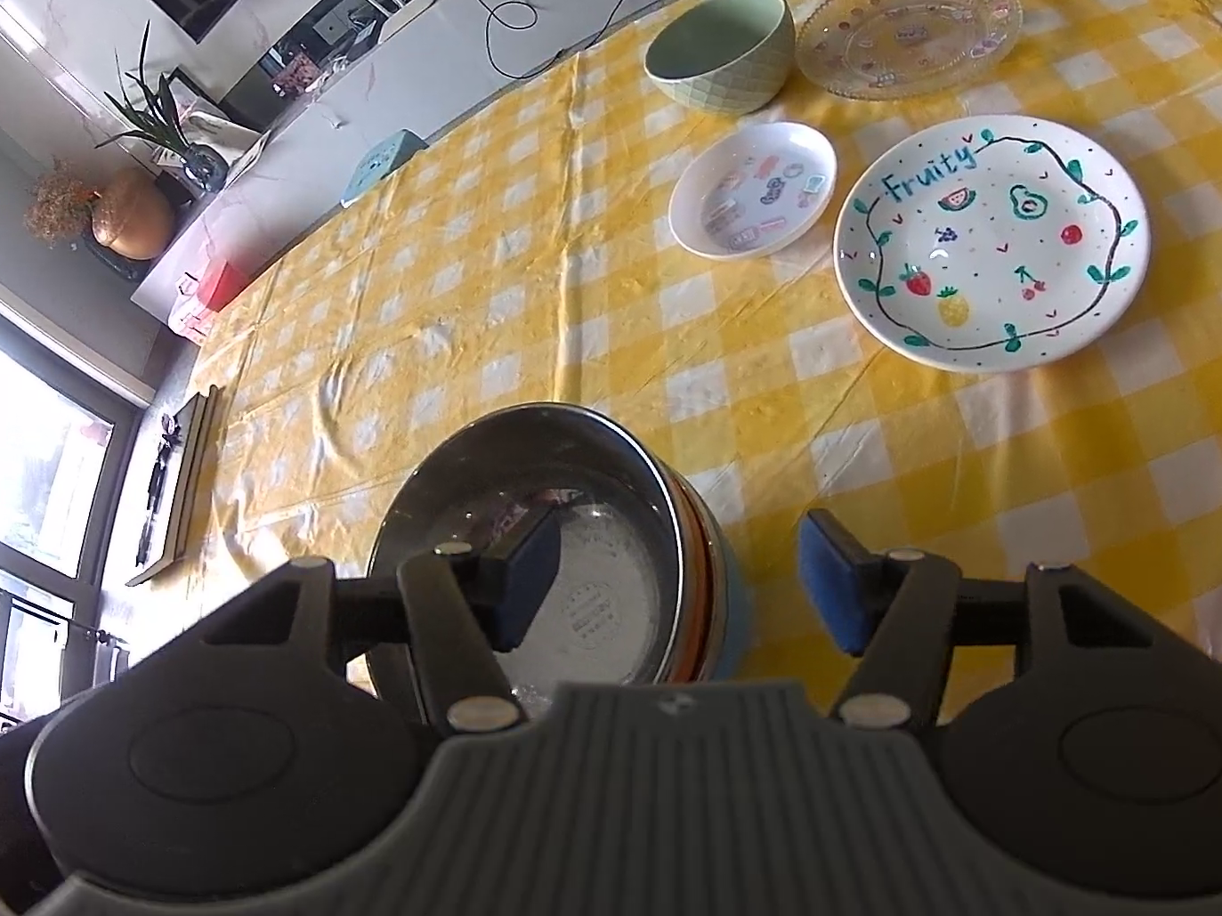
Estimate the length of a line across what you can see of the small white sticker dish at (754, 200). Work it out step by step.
Real size ≈ 9.6 cm
Edge pixels: (679, 243), (830, 142)
Apparent size = sqrt((830 - 679)^2 + (243 - 142)^2) = 182 px
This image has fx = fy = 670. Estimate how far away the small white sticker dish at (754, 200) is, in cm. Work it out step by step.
Distance = focal length * real size / apparent size = 670 * 9.6 / 182 = 35.3 cm
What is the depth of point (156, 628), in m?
0.465
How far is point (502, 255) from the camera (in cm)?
44.1
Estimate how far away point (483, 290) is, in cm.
43.1
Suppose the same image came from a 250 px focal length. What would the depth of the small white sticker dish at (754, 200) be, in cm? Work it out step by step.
Distance = focal length * real size / apparent size = 250 * 9.6 / 182 = 13.2 cm
